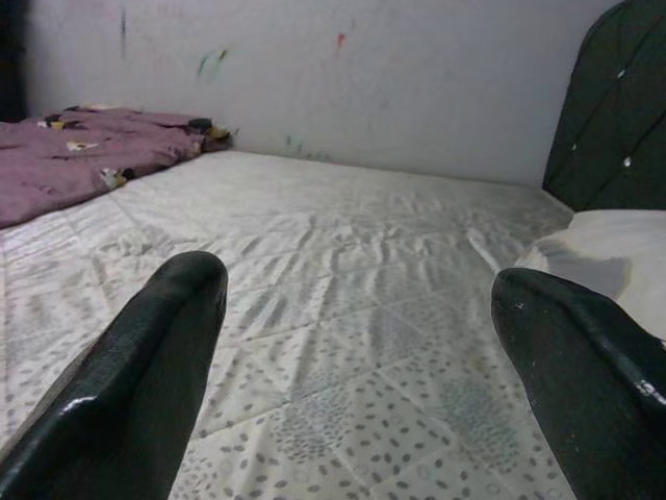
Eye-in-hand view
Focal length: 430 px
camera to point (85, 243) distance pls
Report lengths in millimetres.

approximately 647 millimetres

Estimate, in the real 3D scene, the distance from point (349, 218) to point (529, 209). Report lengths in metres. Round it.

approximately 0.51 metres

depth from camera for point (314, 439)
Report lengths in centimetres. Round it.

approximately 34 centimetres

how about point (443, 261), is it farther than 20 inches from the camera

yes

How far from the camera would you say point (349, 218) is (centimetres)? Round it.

approximately 88 centimetres

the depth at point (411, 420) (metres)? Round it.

approximately 0.37 metres

